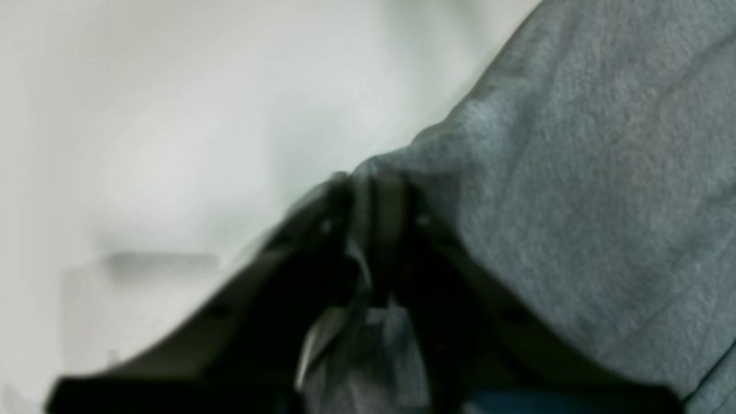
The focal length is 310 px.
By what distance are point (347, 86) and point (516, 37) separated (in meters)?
0.085

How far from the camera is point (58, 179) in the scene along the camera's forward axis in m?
0.110

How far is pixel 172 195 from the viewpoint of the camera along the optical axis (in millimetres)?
119

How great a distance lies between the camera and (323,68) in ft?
0.429

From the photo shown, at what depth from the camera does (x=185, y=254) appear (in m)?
0.122

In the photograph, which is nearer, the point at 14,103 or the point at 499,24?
the point at 14,103

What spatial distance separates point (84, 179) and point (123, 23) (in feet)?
0.190

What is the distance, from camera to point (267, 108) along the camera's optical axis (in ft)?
0.414

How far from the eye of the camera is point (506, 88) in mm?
139

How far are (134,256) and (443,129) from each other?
133 mm

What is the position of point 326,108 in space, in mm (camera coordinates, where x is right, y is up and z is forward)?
(-20, 43, 132)

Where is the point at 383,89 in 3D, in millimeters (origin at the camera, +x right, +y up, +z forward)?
(4, 53, 137)

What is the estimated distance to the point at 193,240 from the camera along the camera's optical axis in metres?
0.122

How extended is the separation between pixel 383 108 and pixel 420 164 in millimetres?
30

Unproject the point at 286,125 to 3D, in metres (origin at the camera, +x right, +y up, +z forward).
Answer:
(-0.036, 0.035, 0.129)

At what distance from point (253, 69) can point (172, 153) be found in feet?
0.148

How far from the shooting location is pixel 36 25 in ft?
0.344

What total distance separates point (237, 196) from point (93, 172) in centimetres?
5.0

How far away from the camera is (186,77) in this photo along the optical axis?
0.118 metres
